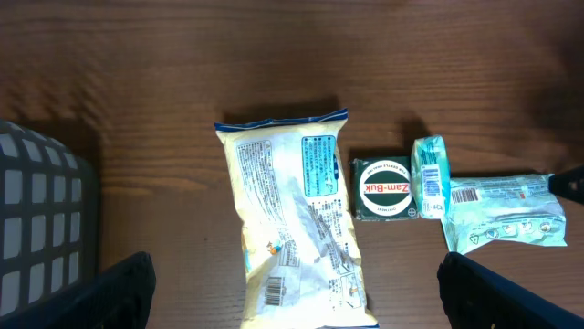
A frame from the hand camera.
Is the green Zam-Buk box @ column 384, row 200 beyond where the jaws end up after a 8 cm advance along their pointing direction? Yes
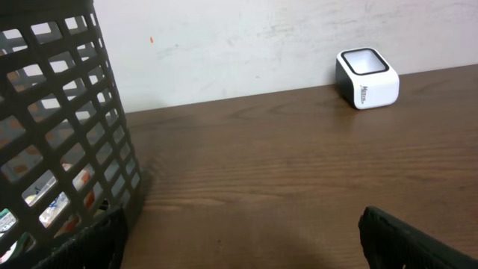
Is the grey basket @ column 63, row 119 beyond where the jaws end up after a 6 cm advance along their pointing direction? Yes
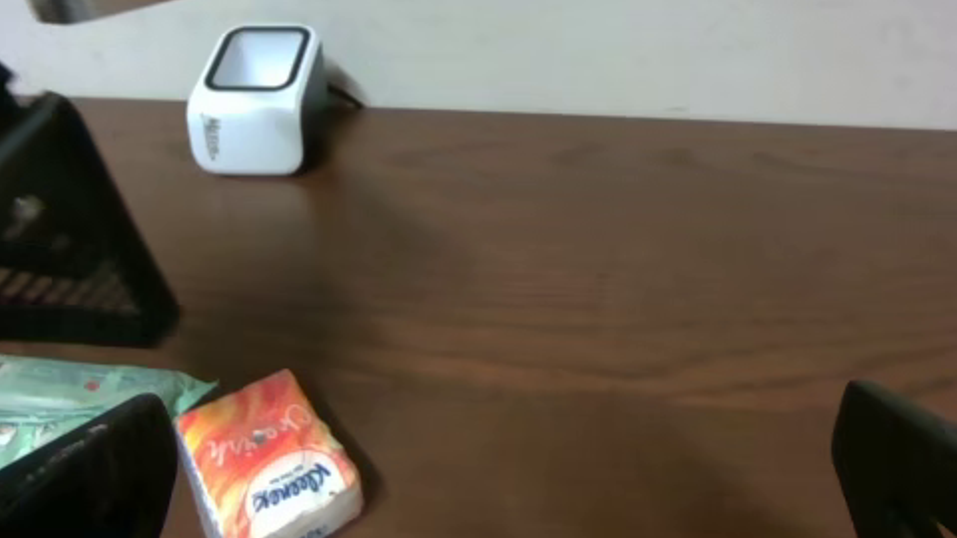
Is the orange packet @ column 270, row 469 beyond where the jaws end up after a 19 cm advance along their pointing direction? No
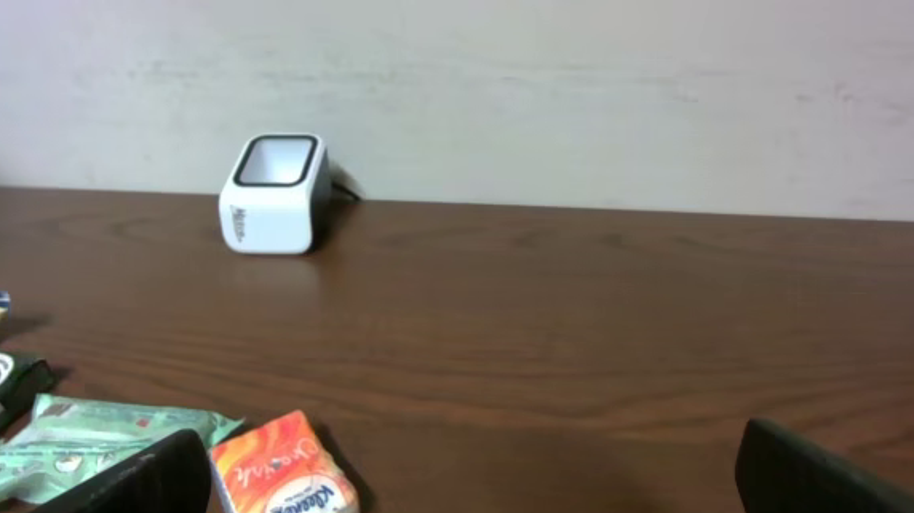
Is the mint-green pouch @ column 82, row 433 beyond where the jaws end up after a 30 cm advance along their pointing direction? No
